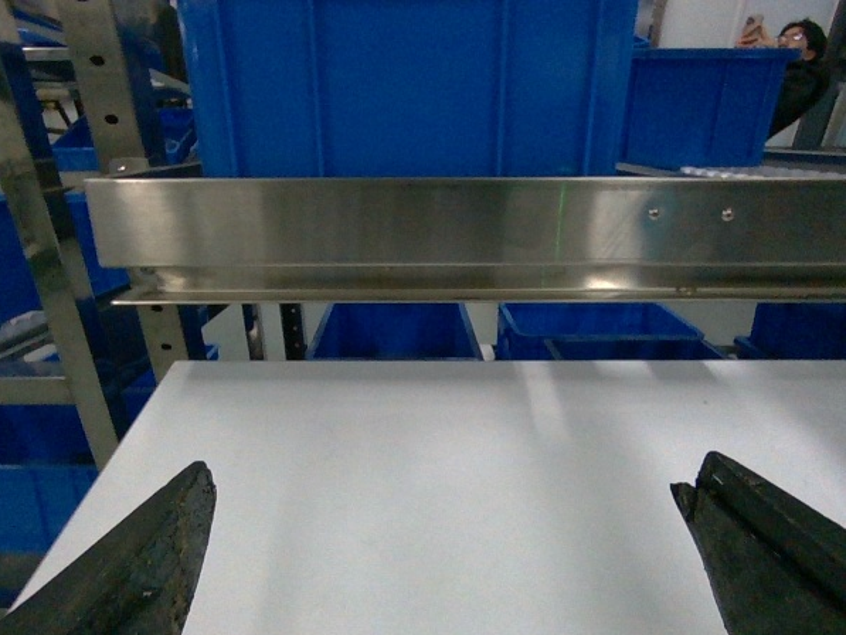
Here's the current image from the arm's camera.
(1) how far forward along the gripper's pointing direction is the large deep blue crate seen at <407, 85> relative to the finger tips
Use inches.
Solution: 15.2
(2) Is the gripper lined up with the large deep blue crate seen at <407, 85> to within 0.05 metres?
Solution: yes
